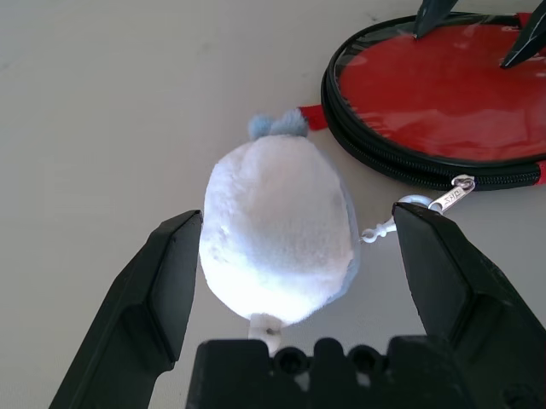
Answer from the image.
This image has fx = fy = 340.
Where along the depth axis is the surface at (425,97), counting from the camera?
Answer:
23.5 cm
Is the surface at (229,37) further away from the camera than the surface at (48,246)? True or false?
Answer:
true
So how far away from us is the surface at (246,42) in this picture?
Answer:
32.7 cm
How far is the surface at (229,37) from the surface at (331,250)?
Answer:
28.6 cm
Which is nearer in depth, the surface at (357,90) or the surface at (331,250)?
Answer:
the surface at (331,250)
